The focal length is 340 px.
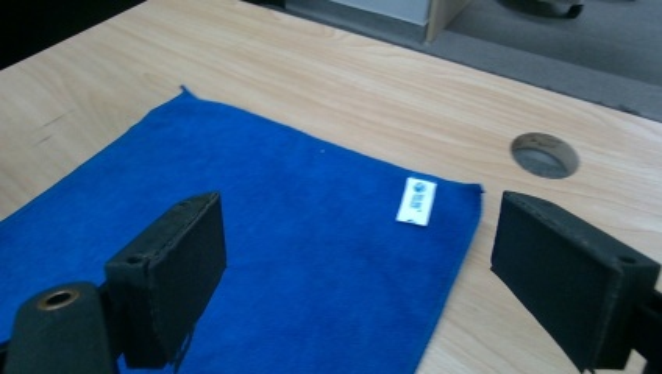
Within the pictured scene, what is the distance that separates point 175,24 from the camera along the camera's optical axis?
0.441 m

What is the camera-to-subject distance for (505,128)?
28.6cm

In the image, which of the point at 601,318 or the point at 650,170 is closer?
the point at 601,318

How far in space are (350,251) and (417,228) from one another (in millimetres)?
48

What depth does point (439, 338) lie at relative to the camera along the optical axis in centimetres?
18.8

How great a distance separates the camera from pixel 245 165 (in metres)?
0.275

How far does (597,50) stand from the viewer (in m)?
1.321

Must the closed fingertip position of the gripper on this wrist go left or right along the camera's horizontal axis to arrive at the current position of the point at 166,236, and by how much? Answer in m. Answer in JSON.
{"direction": "left", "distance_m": 0.043}

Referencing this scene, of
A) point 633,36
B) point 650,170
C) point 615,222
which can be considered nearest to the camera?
point 615,222

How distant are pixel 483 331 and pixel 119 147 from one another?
12.48 inches

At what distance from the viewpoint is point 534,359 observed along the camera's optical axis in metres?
0.179

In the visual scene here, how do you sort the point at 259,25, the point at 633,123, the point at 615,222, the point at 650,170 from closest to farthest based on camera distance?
the point at 615,222, the point at 650,170, the point at 633,123, the point at 259,25

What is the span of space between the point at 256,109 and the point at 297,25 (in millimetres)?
161

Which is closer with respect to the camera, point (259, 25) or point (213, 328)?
point (213, 328)

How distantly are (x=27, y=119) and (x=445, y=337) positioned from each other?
1.390 feet

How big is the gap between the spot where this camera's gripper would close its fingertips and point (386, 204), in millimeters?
134

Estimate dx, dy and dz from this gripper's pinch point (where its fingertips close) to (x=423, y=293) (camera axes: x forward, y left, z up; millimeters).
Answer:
(90, -47, -58)

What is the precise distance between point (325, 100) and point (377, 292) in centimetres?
19.1

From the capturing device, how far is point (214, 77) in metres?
0.359

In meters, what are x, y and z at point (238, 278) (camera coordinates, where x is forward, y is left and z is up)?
(0.215, 0.058, -0.058)

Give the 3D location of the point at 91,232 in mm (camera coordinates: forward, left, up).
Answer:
(245, 174, -34)

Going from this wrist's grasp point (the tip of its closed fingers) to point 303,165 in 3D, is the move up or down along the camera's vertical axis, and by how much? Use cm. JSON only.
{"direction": "up", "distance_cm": 2.3}

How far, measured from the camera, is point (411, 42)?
144.3 cm

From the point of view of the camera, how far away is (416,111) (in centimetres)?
30.6

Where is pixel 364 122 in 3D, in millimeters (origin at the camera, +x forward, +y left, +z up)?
(302, -30, 57)

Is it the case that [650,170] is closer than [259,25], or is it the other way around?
[650,170]

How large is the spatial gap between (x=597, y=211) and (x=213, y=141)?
299 mm
